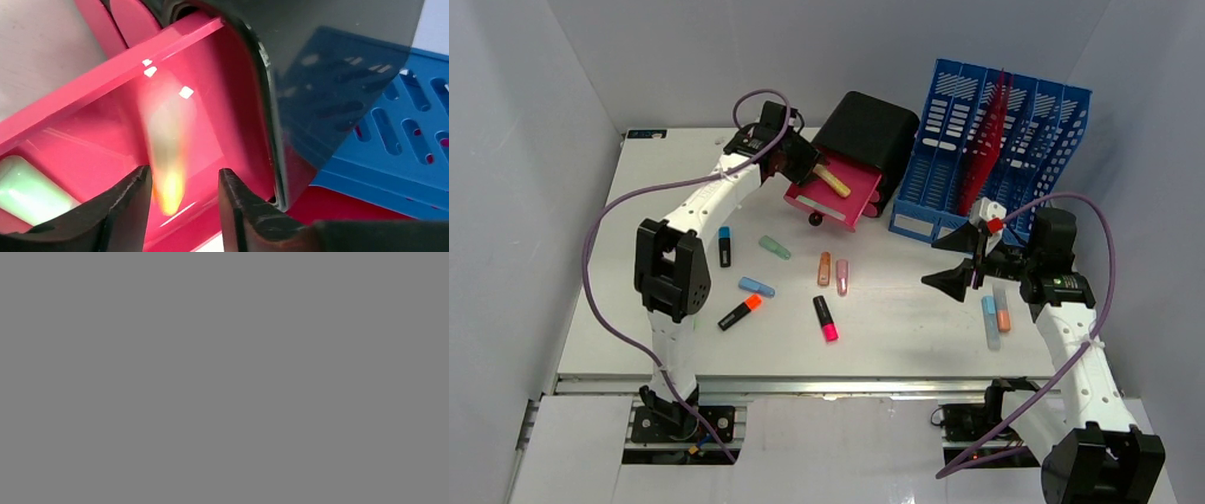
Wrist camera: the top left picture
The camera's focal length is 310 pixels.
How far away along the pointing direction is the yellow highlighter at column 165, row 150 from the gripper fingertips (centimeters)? 2.7
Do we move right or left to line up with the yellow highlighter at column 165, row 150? left
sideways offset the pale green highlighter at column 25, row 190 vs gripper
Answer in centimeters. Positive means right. -7.5
